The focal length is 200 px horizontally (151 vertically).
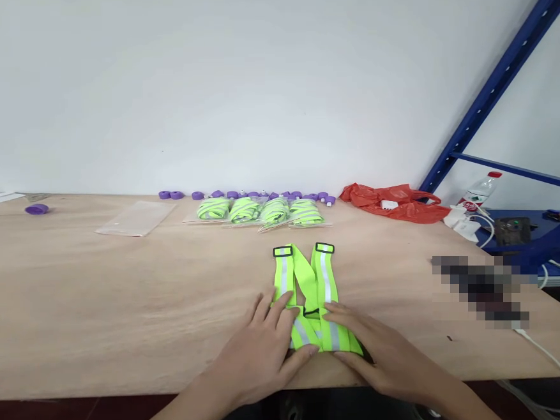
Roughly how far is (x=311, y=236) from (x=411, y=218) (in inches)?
14.29

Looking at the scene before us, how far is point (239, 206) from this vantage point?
1.996 feet

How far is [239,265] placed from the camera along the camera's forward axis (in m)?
0.429

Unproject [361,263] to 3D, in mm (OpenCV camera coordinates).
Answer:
(183, 158, 445)

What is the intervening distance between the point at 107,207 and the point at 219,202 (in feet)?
1.155

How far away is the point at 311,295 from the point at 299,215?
0.283 metres

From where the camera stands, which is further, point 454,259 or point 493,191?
point 493,191

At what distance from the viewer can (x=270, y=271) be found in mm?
416

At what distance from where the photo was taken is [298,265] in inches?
16.63

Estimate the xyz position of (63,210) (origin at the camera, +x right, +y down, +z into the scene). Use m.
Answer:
(-0.655, -0.001, 0.613)

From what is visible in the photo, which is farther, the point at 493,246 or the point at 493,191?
the point at 493,191

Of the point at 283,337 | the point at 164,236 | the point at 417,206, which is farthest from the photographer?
the point at 417,206

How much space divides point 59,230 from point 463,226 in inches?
43.86

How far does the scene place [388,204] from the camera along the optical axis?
2.210ft

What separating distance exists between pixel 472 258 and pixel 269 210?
1.784 ft

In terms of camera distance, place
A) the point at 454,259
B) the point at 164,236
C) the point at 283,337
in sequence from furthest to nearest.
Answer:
the point at 164,236, the point at 454,259, the point at 283,337

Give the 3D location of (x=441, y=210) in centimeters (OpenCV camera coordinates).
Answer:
(54.1, 0.0, 65.0)

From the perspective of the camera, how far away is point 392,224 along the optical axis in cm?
60.3

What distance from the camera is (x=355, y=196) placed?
67.7 centimetres

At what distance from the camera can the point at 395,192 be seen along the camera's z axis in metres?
0.729

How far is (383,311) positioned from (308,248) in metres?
0.203

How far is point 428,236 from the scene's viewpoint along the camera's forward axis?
561mm

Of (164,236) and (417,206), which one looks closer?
(164,236)
